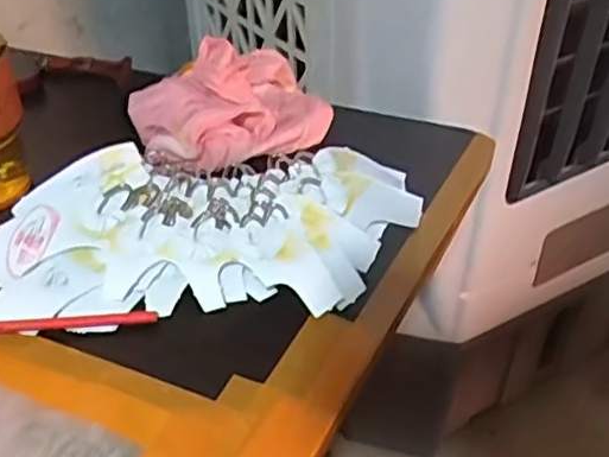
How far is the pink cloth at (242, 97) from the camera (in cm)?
54.9
